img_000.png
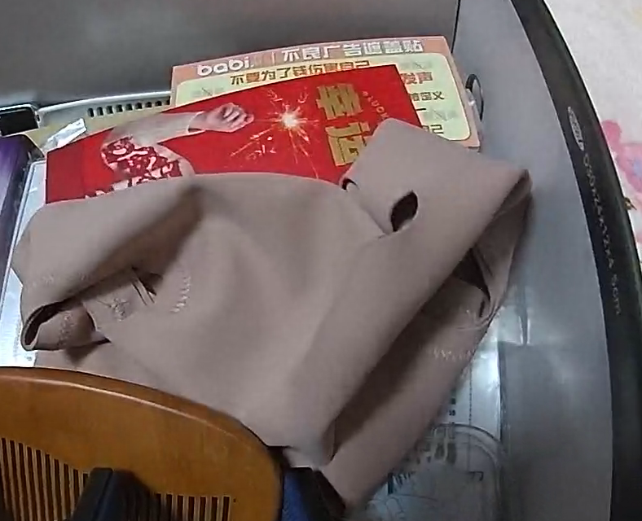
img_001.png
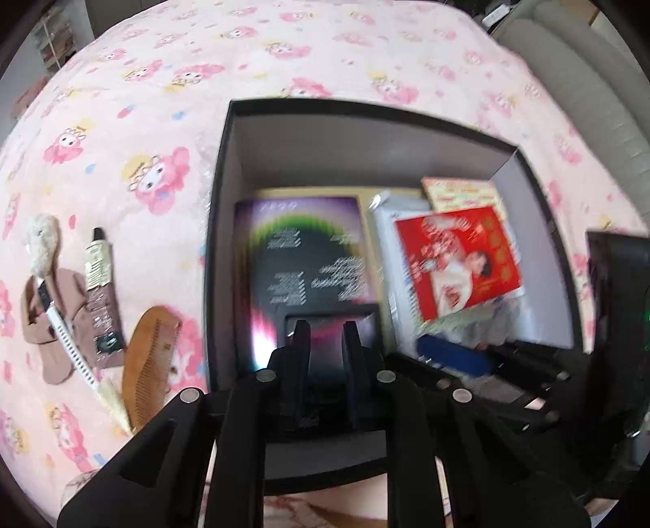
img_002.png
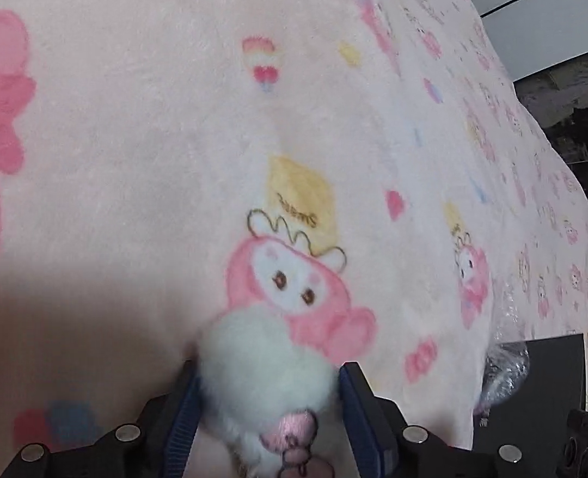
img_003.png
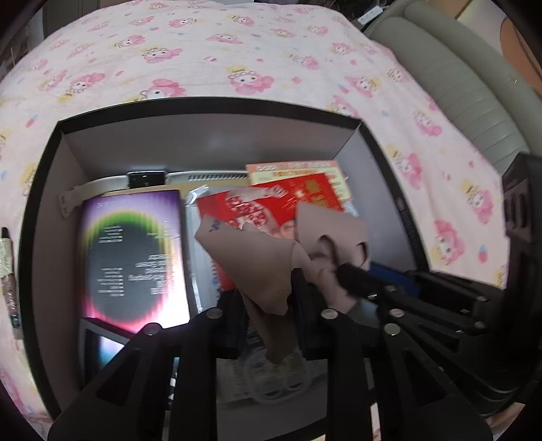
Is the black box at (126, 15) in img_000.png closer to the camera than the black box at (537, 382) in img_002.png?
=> Yes
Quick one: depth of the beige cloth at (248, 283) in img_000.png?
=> 12.3cm
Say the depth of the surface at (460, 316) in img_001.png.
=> 18.8cm
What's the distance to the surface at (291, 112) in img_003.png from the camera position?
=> 16.0cm
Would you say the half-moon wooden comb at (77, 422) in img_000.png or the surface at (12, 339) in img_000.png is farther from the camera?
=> The surface at (12, 339) in img_000.png
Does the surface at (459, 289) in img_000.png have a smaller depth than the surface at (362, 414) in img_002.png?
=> No
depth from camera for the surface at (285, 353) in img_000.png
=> 11.6cm
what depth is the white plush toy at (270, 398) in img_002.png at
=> 9.1cm
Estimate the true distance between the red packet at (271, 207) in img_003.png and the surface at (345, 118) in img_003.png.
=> 11.6cm
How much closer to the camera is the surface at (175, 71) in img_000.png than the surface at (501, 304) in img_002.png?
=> 10.7cm
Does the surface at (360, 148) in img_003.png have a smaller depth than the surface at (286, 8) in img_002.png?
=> No
